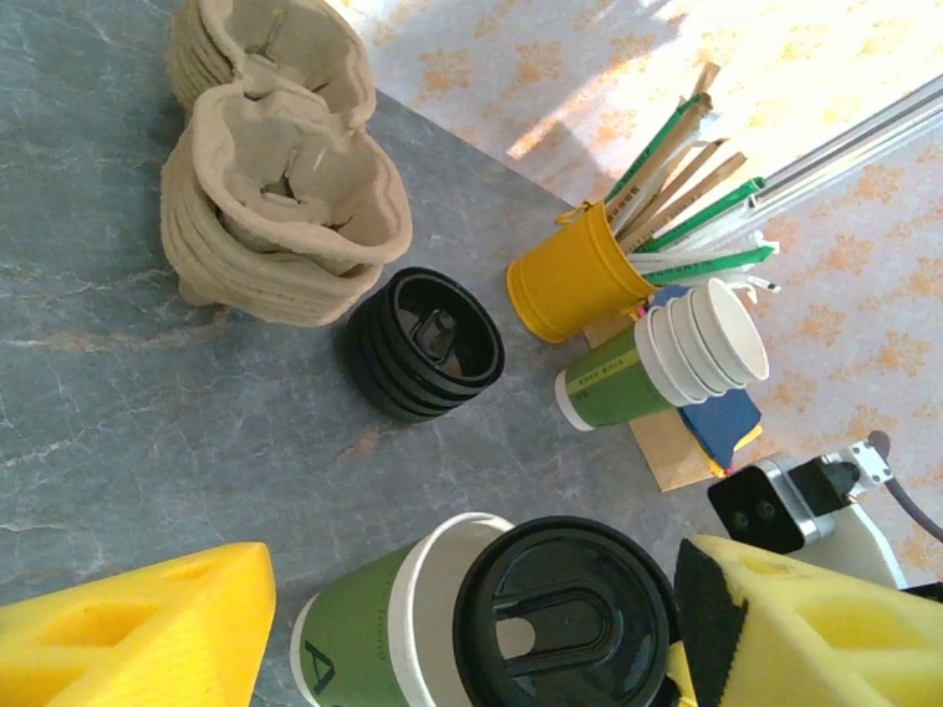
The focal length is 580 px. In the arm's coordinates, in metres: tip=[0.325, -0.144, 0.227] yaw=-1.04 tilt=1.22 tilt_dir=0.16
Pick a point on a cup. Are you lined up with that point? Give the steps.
Cup: pixel (370, 634)
Spot straight below the gripper: (78, 677)
Gap right in the image ≈ 0.074 m
Gap up in the image ≈ 0.015 m
Image right, in the arm's axes = (cos(yaw), sin(yaw)) = (cos(-1.04), sin(-1.04)) = (0.506, -0.862)
Image up, in the arm's axes = (-sin(yaw), cos(yaw)) = (0.862, 0.506)
Move = gap right × image right + gap up × image up = 0.074 × (0.506, -0.862) + 0.015 × (0.862, 0.506) = (0.050, -0.056) m
Target = tip + move = (0.325, -0.144) + (0.050, -0.056) = (0.375, -0.200) m
Distance to move = √(0.050² + (-0.056)²) = 0.075 m
Lined up (within 0.02 m)? 0.075 ≥ 0.02, so no
